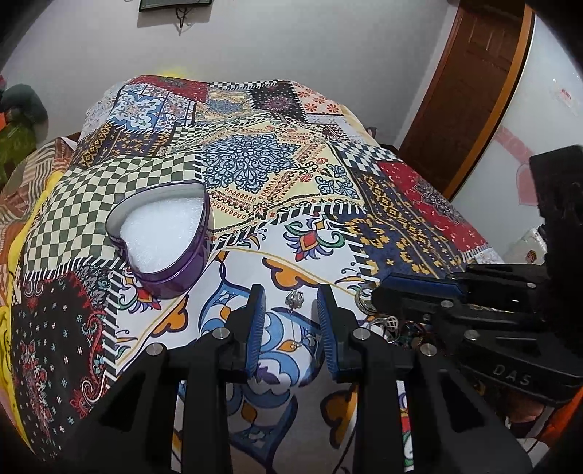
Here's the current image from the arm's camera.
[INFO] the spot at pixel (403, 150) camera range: 1894 mm
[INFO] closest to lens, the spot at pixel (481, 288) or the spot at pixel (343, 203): the spot at pixel (481, 288)
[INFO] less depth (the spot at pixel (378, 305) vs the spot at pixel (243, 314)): the spot at pixel (243, 314)
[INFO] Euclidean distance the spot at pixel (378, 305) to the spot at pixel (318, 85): 1608 mm
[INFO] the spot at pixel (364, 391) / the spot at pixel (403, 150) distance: 2308 mm
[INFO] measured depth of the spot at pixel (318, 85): 1308 mm
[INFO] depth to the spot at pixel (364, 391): 51 mm
